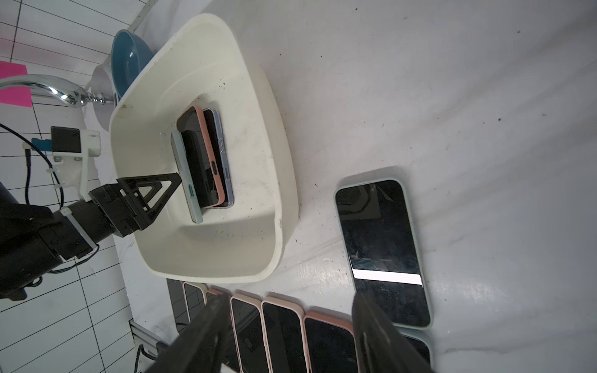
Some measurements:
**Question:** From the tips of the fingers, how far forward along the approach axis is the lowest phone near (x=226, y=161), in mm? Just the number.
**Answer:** 250

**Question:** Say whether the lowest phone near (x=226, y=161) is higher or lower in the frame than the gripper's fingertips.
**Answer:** higher

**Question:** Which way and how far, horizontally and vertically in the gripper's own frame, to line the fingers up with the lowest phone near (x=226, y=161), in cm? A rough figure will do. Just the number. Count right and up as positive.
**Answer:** -11, -3

